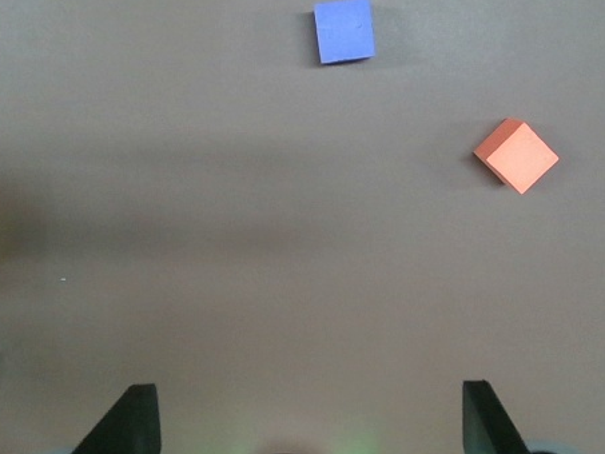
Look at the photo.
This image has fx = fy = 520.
depth reading for point (64,227) (millimetres): 678
camera-to-point (492,104) distance (millimetres): 602
range to point (347,138) (millimetres): 624
point (66,417) distance to camera (millimetres): 760
point (602,425) depth from viewpoint (millimetres): 722
point (602,425) ↔ point (64,227) distance (millimetres): 789
